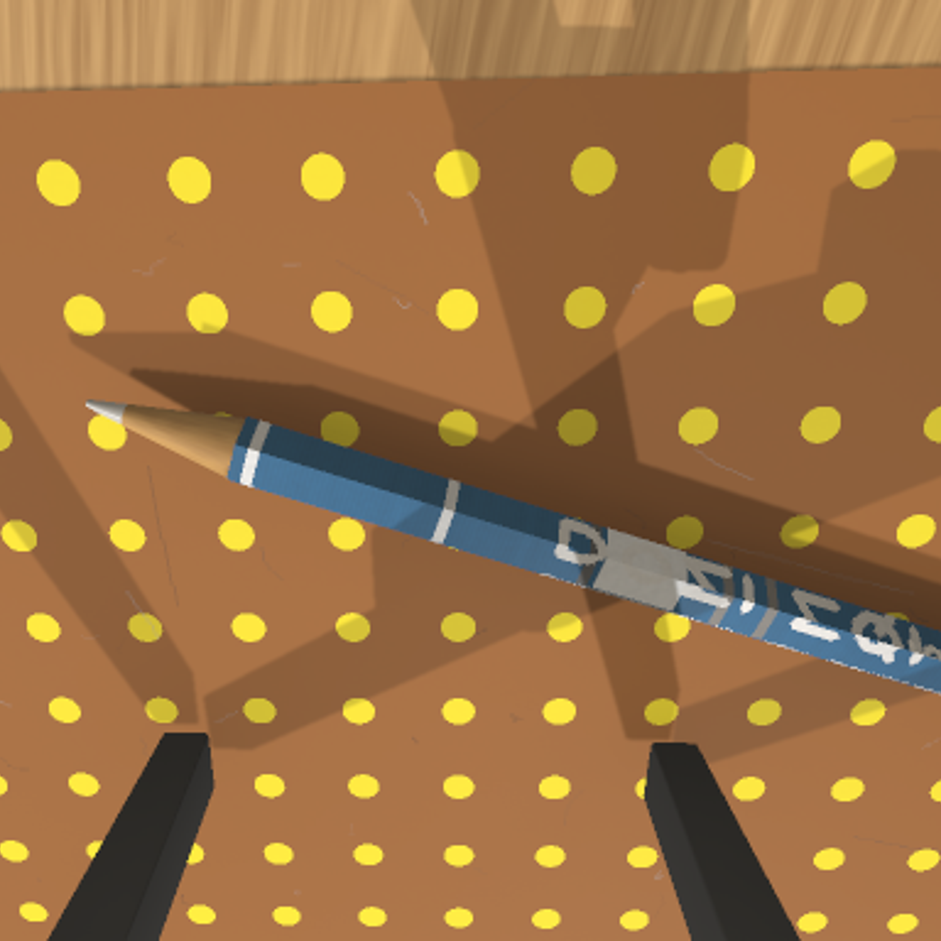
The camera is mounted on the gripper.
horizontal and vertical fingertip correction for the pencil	right 1.9 centimeters, up 3.5 centimeters
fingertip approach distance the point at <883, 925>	0.5 centimeters
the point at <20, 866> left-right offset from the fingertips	left 6.6 centimeters
